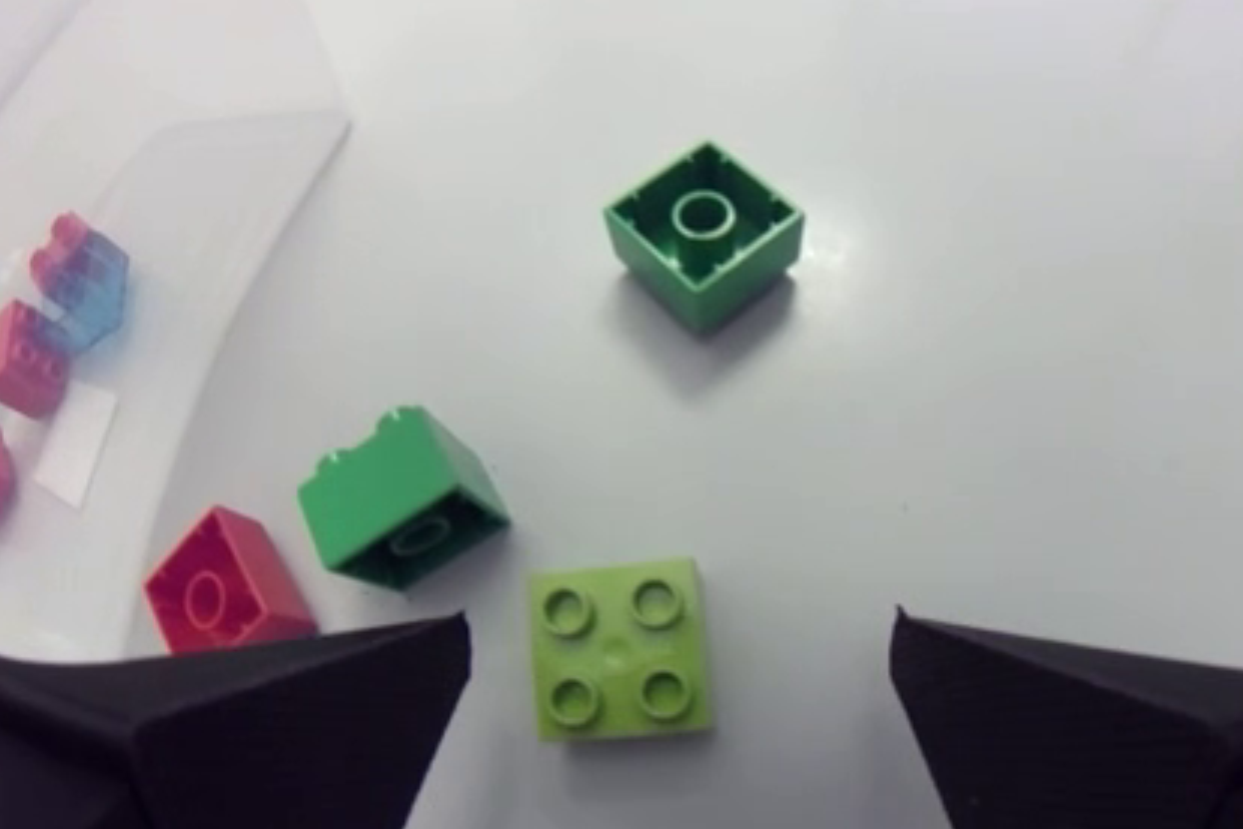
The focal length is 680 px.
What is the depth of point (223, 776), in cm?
4.7
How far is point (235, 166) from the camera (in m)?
0.194
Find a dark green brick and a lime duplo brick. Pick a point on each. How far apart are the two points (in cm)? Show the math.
Dark green brick: at (406, 500), depth ≈ 11.6 cm
Lime duplo brick: at (619, 650), depth ≈ 11.7 cm
Gap across the image ≈ 4.7 cm
Depth gap = 11.7 - 11.6 = 0.1 cm
Straight-line distance = √(gap across the image² + depth gap²) = √(4.7² + 0.1²) = 4.7 cm
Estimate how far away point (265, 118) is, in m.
0.199
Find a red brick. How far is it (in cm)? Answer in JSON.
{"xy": [229, 584], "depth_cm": 12.6}
